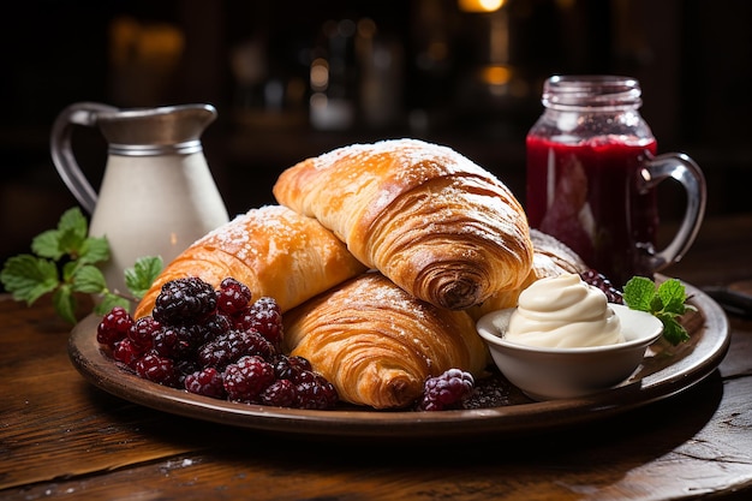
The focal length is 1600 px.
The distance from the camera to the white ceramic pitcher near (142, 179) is 958 millimetres.
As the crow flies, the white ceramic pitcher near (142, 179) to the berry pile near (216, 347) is 217 millimetres.
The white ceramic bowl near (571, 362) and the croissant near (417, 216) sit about 121 millimetres from each other.
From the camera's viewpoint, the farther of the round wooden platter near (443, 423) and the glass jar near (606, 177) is the glass jar.
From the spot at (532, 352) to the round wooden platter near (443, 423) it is 63 millimetres.
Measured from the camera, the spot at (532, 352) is 739 millimetres away.
